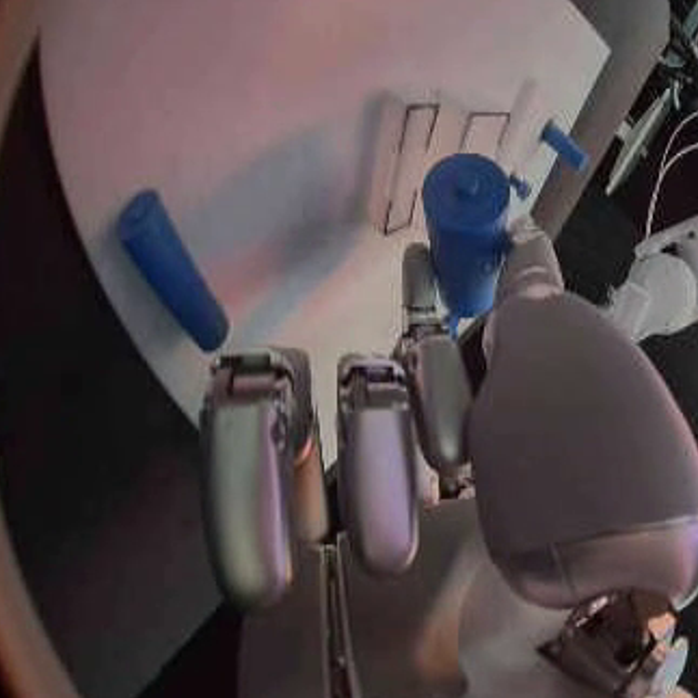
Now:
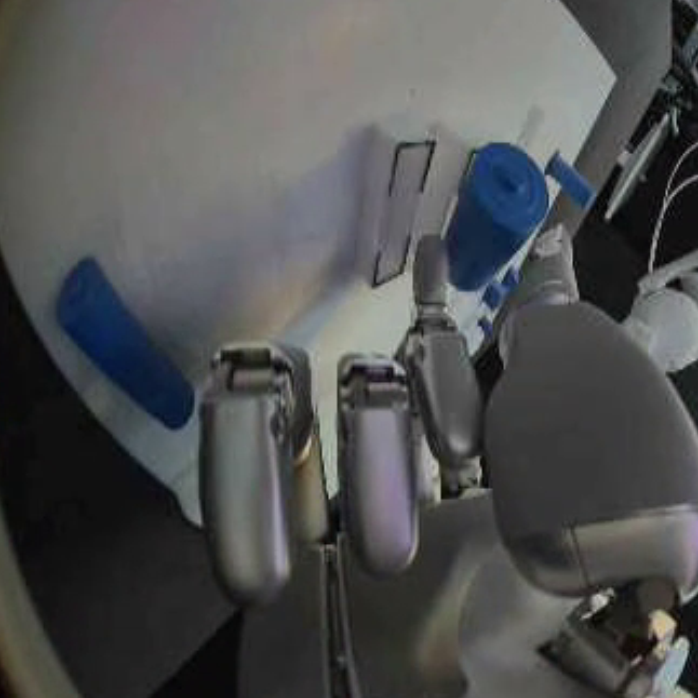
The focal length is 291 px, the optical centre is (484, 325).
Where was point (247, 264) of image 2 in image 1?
[273, 210]
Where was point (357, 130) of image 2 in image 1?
[367, 95]
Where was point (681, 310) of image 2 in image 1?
[676, 274]
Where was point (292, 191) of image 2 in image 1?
[315, 146]
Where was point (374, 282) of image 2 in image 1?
[385, 230]
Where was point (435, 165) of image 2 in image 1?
[439, 126]
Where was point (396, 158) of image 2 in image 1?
[405, 118]
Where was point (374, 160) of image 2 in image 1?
[384, 121]
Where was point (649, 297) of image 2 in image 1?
[645, 261]
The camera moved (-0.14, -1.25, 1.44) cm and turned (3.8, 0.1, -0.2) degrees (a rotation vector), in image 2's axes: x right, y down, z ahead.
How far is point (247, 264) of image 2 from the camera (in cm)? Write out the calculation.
Match in image 1: (273, 210)
Lens distortion: too large to triangulate
Depth by eye ≈ 7.3 cm
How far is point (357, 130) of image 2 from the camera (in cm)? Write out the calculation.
Match in image 1: (367, 95)
Lens distortion: too large to triangulate
Depth by eye ≈ 8.1 cm
